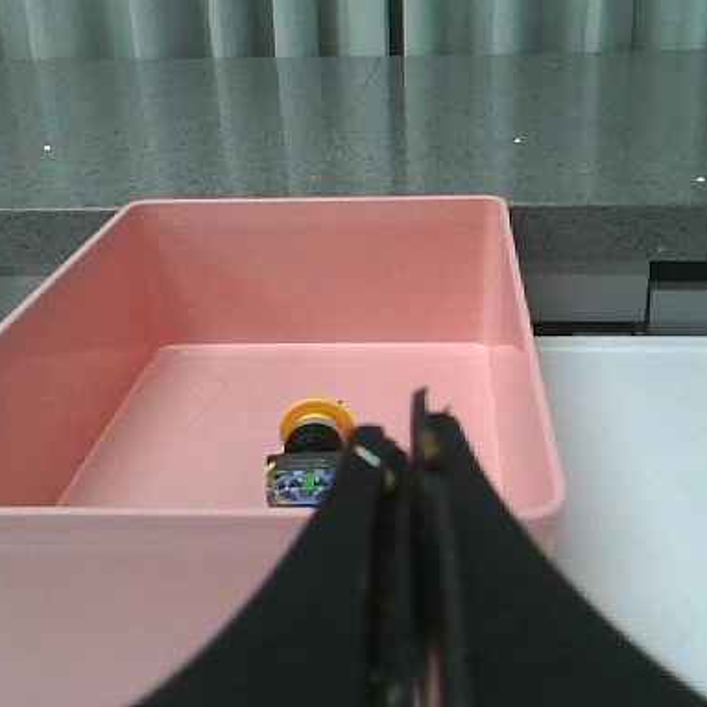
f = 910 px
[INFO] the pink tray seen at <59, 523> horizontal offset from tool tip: 0.106 m to the left
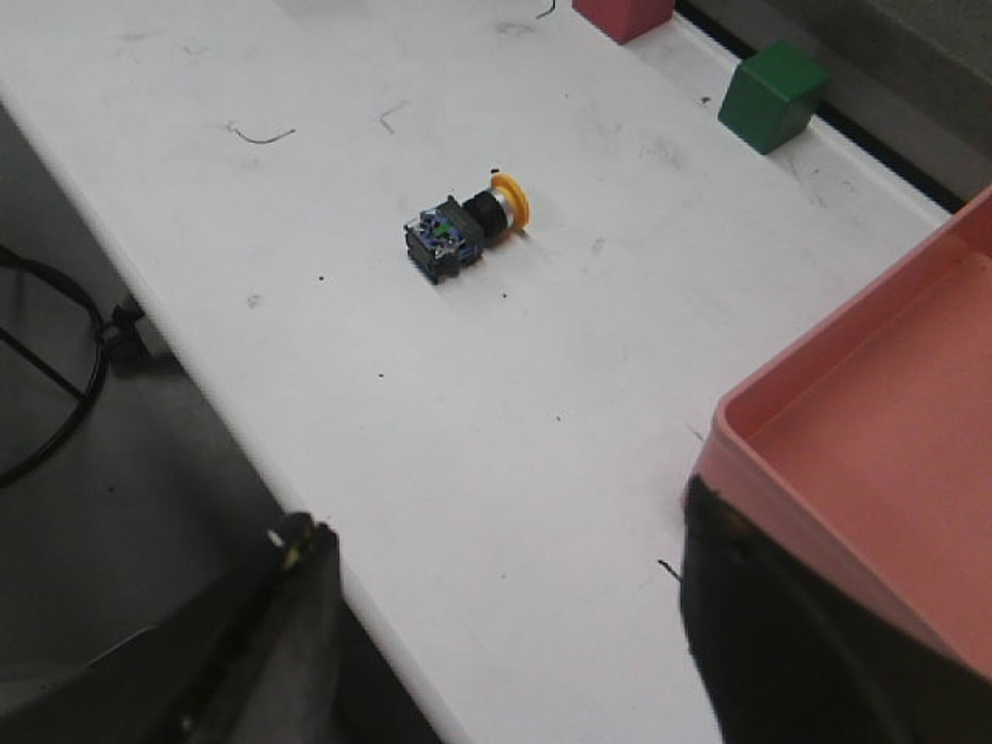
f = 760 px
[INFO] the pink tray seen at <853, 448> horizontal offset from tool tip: 0.199 m to the right
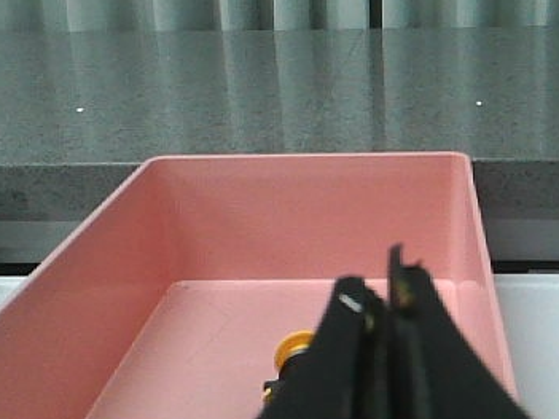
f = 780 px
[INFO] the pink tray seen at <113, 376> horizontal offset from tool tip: 0.164 m to the left
